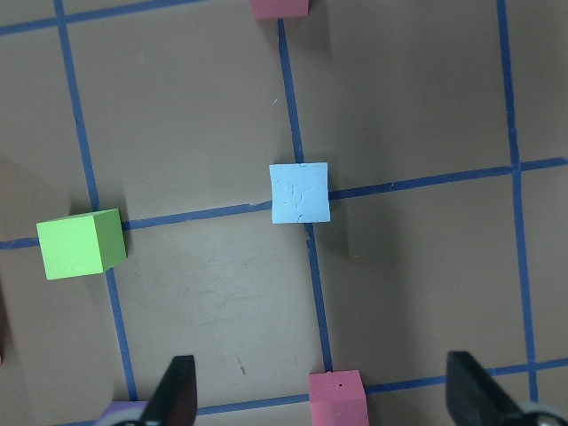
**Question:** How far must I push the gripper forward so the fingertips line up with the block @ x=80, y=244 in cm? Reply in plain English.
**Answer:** 26.0 centimetres forward.

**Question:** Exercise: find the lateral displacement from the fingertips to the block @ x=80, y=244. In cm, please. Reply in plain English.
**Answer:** Roughly 22.5 centimetres left.

